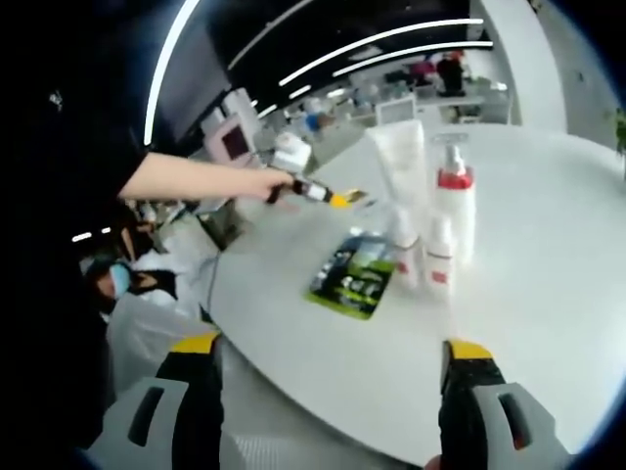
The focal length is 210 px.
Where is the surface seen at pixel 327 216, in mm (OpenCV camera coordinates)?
(5, -66, 480)

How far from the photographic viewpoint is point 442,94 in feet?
7.023

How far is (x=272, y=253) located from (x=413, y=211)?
344 millimetres

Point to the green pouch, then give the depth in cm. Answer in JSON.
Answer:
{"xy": [355, 274], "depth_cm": 29.8}

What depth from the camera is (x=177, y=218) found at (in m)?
1.253

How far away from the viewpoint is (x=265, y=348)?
0.848 ft

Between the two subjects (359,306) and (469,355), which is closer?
(469,355)

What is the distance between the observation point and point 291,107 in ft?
11.277

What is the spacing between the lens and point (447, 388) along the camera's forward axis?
6.2cm

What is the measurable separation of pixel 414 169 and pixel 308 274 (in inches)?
9.19

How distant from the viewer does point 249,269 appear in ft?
1.443

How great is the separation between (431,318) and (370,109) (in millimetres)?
2907

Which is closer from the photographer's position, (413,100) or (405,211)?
(405,211)

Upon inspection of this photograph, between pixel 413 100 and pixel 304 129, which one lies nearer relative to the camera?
pixel 413 100

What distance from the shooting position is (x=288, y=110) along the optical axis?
3387 millimetres

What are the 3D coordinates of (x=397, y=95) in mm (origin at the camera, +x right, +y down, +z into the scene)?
(1251, -2590, 2735)

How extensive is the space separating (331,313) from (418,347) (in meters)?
0.122

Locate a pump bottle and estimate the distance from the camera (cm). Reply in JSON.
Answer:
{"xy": [455, 211], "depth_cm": 18.0}

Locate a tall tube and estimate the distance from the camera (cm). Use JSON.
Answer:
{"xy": [404, 162], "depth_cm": 19.2}

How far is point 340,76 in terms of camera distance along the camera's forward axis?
9.456ft
